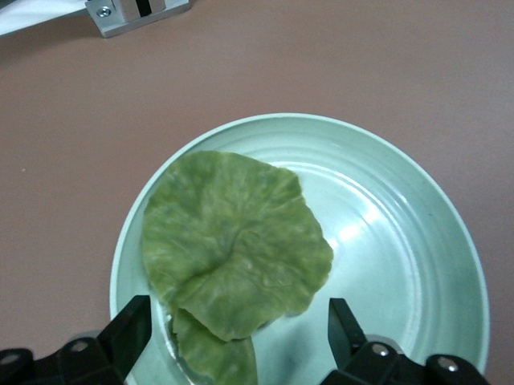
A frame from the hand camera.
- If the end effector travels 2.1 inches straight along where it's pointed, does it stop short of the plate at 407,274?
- no
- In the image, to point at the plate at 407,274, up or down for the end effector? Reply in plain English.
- Shift up.
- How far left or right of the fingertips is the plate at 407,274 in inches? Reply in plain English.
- 4 inches right, more or less.
